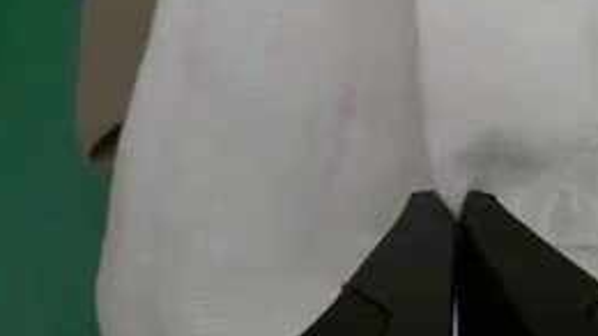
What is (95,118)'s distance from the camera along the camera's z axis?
177 millimetres

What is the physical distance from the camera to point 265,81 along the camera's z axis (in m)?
0.140

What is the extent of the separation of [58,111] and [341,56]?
13.2 cm

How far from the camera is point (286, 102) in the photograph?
13.9 cm

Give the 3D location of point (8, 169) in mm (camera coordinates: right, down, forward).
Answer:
(-88, 0, 235)

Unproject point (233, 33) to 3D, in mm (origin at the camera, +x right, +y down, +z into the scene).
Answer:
(-12, -26, 141)

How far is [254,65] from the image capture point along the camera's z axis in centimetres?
14.0

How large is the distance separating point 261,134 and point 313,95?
0.012 metres

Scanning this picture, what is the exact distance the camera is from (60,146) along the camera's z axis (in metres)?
0.239

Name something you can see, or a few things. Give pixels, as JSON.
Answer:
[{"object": "white shirt", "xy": [454, 178]}]

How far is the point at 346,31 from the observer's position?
0.140 metres

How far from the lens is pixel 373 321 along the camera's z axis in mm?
69

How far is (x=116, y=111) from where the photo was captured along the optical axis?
0.570 ft
